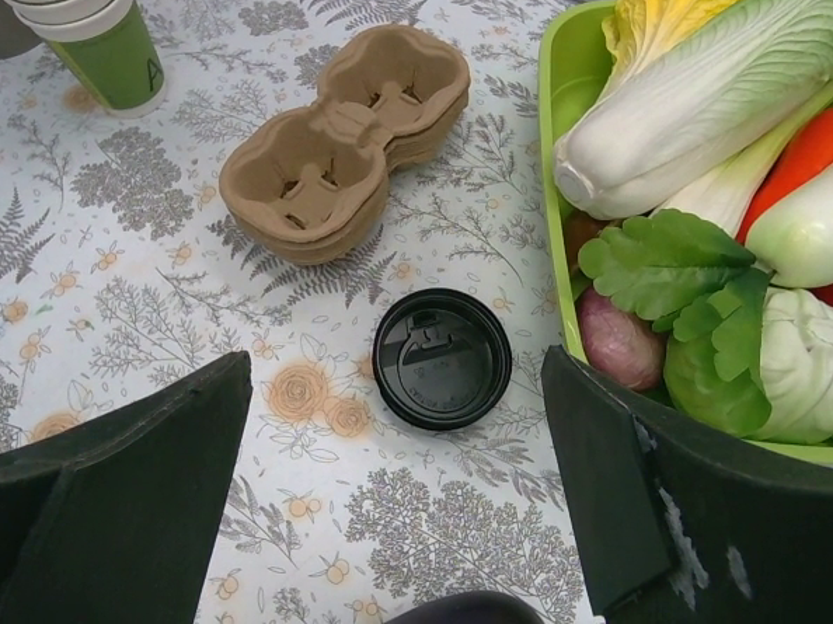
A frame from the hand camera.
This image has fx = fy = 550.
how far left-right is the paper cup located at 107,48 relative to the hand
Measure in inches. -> left by 9.3 inches
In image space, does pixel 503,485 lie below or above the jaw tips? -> below
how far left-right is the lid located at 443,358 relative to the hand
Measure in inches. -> right by 1.2 inches
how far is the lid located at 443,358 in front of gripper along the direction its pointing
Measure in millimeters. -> about 125 millimeters
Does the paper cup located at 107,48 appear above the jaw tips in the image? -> yes
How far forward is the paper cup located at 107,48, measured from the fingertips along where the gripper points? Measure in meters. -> about 0.349 meters
